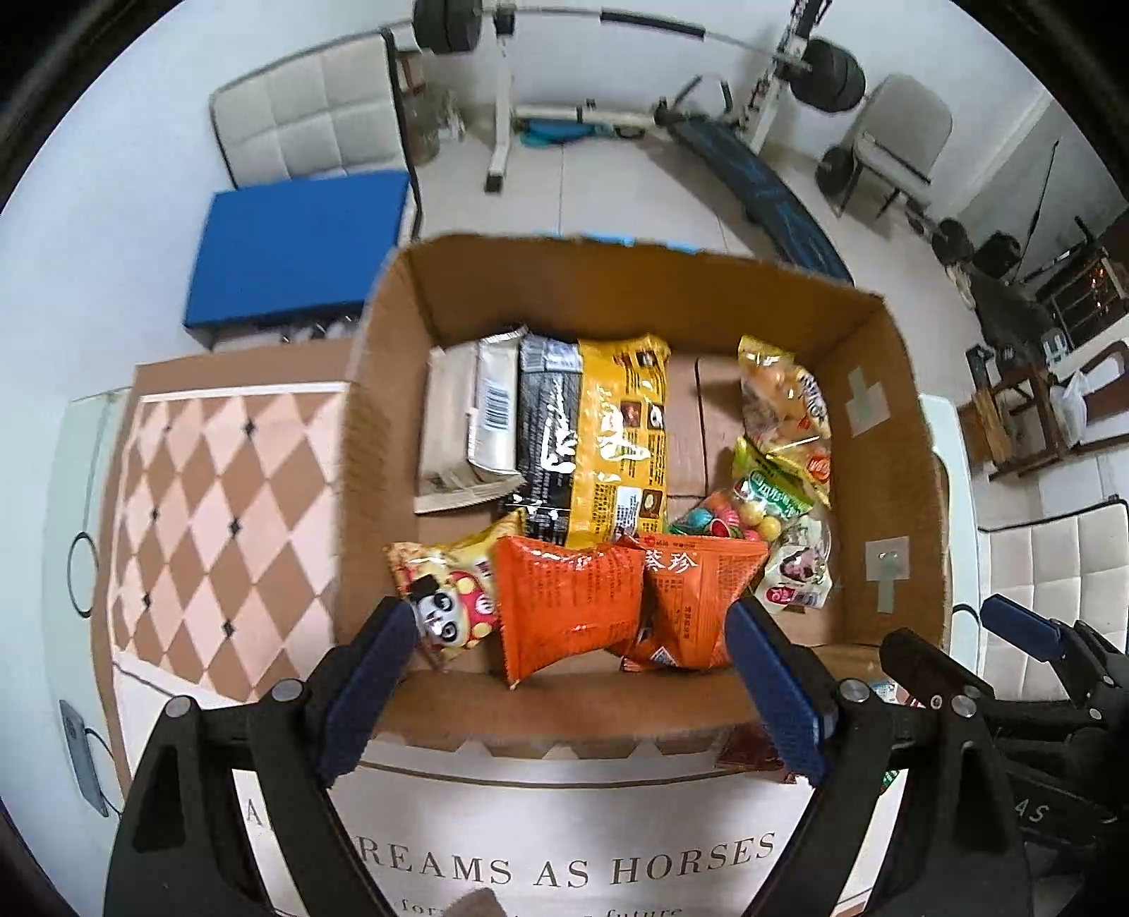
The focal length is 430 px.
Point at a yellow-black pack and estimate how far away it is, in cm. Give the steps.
Position in the image: (622, 438)
Opposite edges: (519, 439), (666, 442)
Apparent size = √((666 − 519)² + (442 − 439)²) = 147 px
Physical size ≈ 9.1 cm
Depth = focal length × physical size ÷ apparent size = 430 × 9.1 ÷ 147 = 26.6 cm
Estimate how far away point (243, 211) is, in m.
0.530
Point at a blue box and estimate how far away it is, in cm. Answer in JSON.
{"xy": [296, 247], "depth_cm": 57.3}
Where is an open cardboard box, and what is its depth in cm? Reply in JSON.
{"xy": [910, 486], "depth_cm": 22.4}
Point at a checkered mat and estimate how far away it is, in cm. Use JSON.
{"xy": [218, 508], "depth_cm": 27.4}
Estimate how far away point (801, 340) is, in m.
0.297
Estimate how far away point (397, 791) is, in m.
0.236
